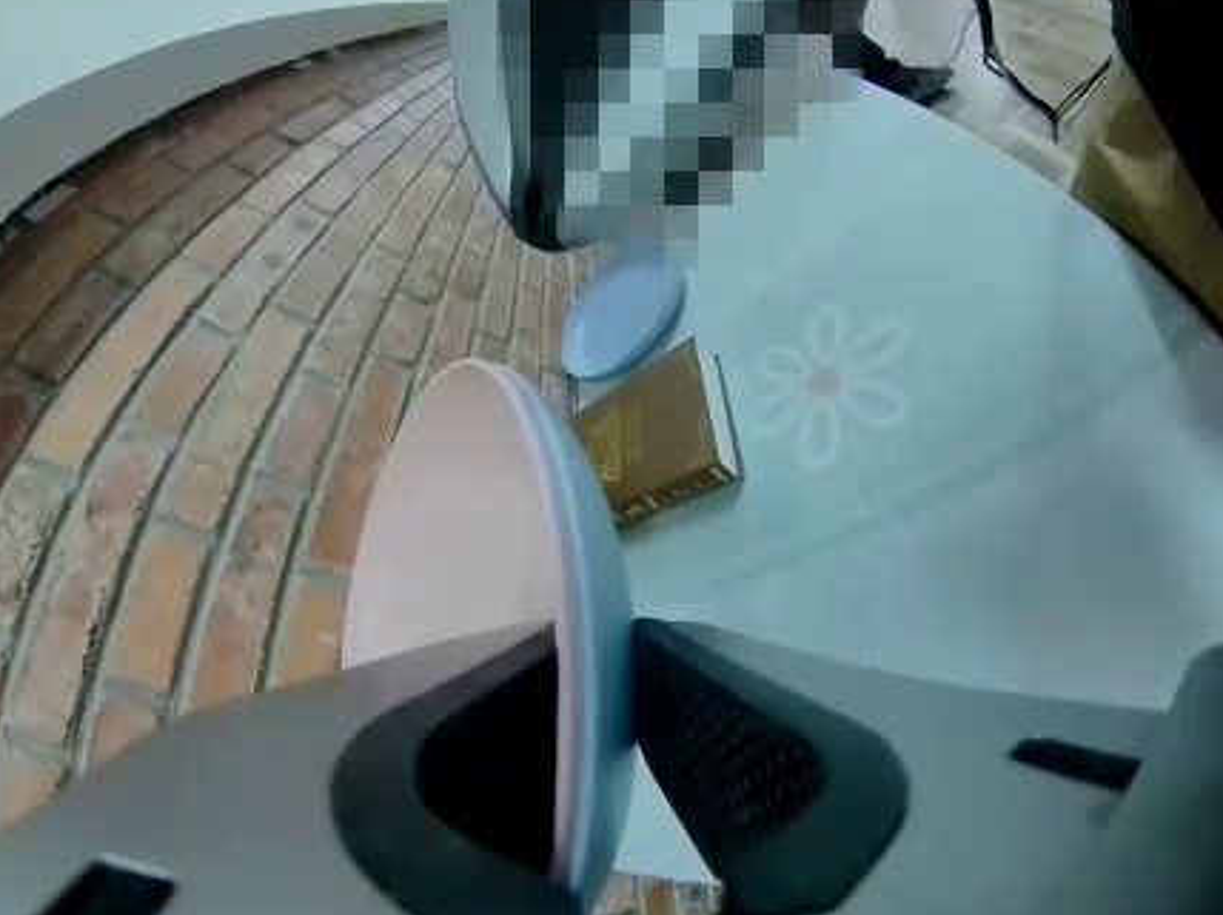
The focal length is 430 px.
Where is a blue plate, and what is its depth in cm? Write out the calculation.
Pixel: (628, 317)
Endpoints: (565, 371), (672, 265)
Apparent span = √((672 - 565)² + (371 - 265)²) = 151 px
Actual span ≈ 24.6 cm
Distance from the camera = focal length · actual span / apparent span = 430 · 24.6 / 151 = 70.1 cm
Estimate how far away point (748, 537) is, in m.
0.39
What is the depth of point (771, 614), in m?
0.34
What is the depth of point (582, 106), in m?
0.08
